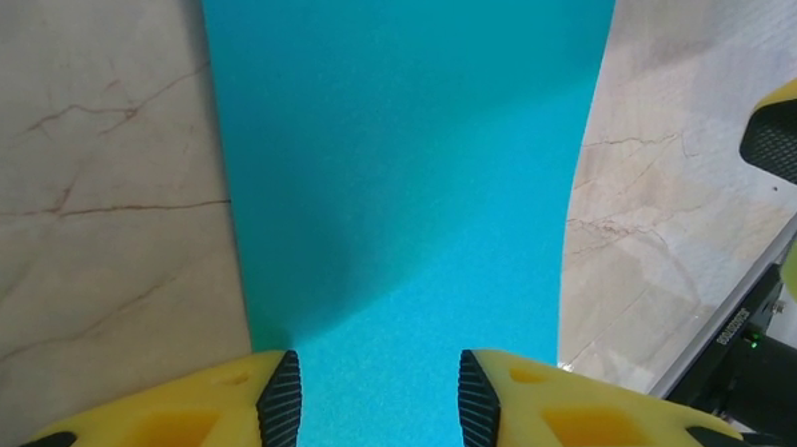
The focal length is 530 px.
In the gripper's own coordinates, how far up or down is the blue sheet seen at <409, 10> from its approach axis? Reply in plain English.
In the gripper's own frame, the vertical correction needed to align with the blue sheet seen at <409, 10> is 5.9 cm up.

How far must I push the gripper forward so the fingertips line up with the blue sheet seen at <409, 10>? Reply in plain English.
The fingertips would draw level with the blue sheet seen at <409, 10> after a forward move of 2.1 cm.

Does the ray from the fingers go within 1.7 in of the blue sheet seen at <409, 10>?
nope

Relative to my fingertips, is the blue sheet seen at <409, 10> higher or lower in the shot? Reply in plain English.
In the shot, the blue sheet seen at <409, 10> appears higher than the fingertips.

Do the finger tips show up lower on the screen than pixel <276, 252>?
Yep.

